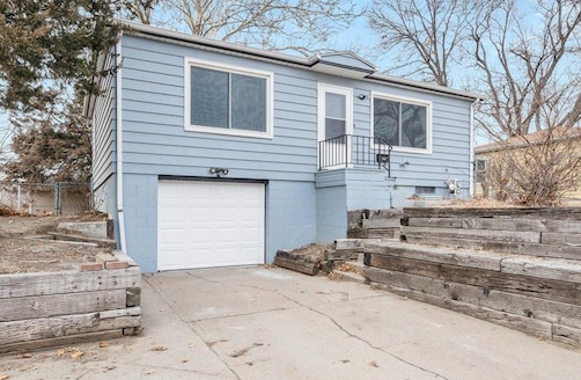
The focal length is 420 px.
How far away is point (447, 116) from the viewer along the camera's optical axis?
10.8 meters

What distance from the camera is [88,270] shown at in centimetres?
372

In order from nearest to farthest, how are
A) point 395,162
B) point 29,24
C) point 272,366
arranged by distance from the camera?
point 272,366, point 29,24, point 395,162

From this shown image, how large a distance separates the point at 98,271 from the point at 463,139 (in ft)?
32.7

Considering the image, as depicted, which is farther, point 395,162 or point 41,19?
point 395,162

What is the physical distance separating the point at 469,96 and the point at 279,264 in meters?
6.90

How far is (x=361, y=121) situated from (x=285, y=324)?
626 centimetres

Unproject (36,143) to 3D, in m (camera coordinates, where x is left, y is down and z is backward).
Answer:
(9.34, -1.73, -15.02)

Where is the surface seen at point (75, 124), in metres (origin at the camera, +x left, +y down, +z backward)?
(8.07, -2.46, -15.37)

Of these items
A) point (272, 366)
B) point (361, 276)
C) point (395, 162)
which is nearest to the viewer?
point (272, 366)

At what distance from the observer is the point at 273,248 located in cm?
855

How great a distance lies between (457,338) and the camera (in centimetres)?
388

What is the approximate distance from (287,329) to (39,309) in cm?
223

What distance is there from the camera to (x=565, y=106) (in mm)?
9075

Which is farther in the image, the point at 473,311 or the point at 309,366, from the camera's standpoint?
the point at 473,311

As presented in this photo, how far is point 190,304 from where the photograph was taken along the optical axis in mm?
5178

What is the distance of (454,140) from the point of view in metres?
11.0

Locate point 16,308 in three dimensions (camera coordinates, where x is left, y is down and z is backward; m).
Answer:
(2.26, 0.98, -3.40)

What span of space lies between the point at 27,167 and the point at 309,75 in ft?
39.2

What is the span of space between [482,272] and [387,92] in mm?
6321

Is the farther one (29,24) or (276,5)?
(276,5)

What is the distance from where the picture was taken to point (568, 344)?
12.0 ft

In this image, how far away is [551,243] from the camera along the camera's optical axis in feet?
14.4
